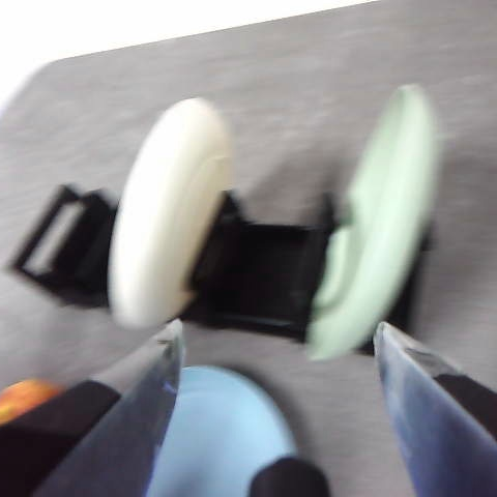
With pixel x increasing to the right, is the image centre's x minus the apple near (19,399)'s x-coordinate negative or positive? Answer: Positive
If this photo were rotated 90 degrees clockwise, would the apple near (19,399) end up nearer the top or bottom? Answer: Top
